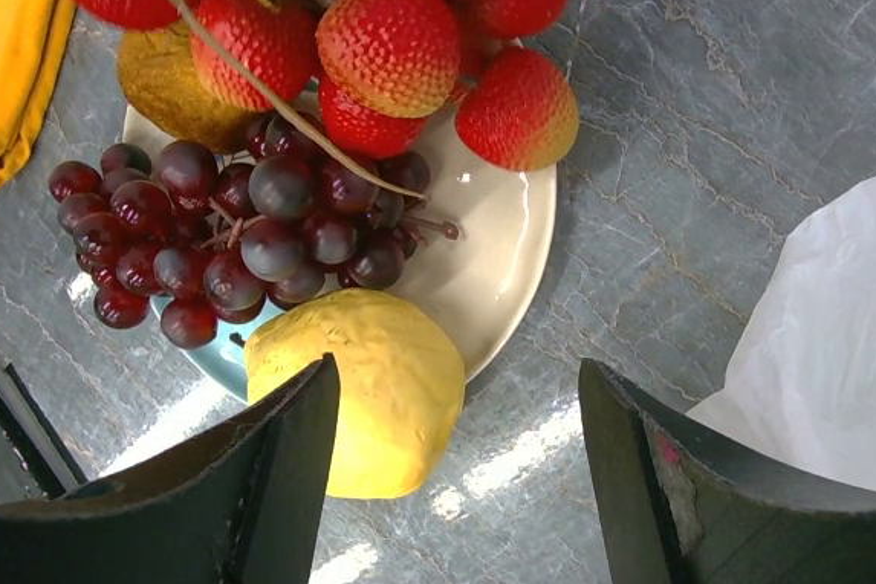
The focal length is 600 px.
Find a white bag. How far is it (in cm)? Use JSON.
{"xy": [875, 306], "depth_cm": 13.2}
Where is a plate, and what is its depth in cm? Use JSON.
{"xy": [477, 282], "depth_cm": 24.2}
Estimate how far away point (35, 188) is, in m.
0.32
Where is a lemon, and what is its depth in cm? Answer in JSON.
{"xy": [399, 366], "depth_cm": 20.2}
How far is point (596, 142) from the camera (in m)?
0.23
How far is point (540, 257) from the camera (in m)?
0.23
